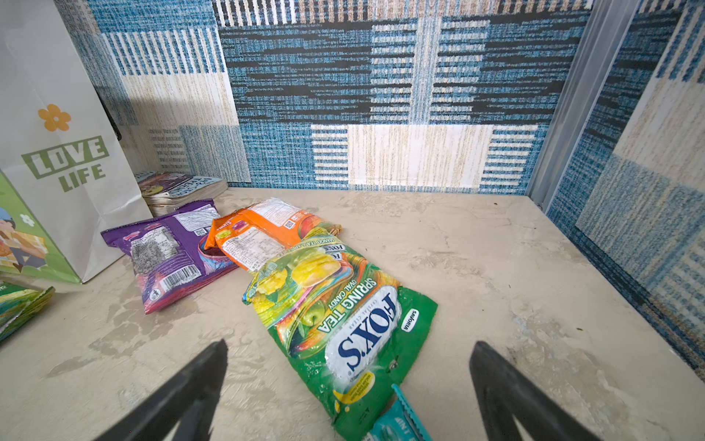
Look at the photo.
Question: After a 180-degree roll of the camera about its lens axis, is the orange packet @ (263, 229) pictured to the right or left of the teal packet @ (397, 423)?
Answer: right

Question: To line up the gripper with the orange packet @ (263, 229), which way, right or left, should the orange packet @ (263, 229) be moved in the camera's view?
Answer: right

Question: Rebuilding this photo as paper cutout layers, should the teal packet @ (397, 423) be placed behind the orange packet @ (263, 229)?
Answer: no

